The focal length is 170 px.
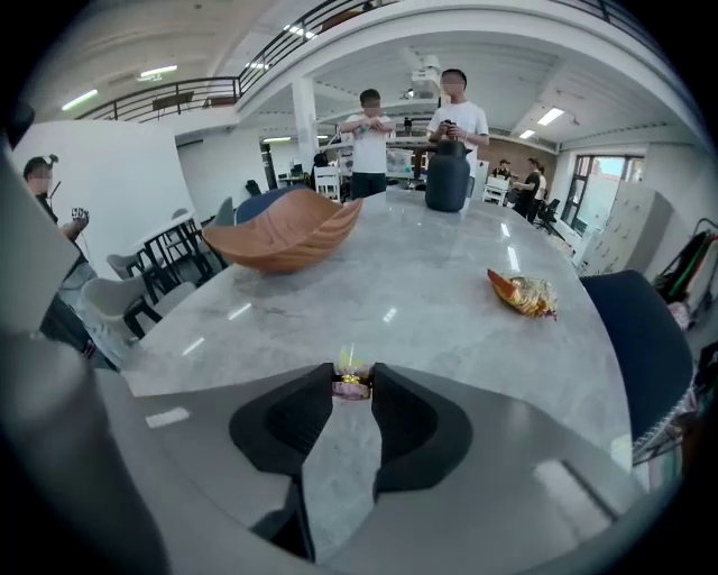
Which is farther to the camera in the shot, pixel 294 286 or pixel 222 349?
pixel 294 286

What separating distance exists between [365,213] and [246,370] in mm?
470

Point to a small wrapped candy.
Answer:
(350, 389)

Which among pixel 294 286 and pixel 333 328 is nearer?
pixel 333 328

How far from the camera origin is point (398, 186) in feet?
6.60

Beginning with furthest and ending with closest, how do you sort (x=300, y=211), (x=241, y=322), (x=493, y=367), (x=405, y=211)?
(x=405, y=211) → (x=300, y=211) → (x=241, y=322) → (x=493, y=367)

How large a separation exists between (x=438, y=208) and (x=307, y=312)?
513 millimetres

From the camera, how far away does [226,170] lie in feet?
12.35

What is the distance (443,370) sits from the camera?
131 mm

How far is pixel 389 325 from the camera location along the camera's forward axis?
17.4 cm

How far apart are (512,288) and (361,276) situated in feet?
0.63

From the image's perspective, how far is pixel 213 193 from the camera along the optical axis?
3.74 m

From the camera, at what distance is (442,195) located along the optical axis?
1.489 ft

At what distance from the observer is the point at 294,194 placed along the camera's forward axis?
0.33 m

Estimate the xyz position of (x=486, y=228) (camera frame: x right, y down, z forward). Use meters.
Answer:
(0.350, -0.144, 0.381)

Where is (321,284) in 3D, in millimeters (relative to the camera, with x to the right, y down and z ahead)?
(-49, 4, 234)

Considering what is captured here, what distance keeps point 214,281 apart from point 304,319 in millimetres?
216

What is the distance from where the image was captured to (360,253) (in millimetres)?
296
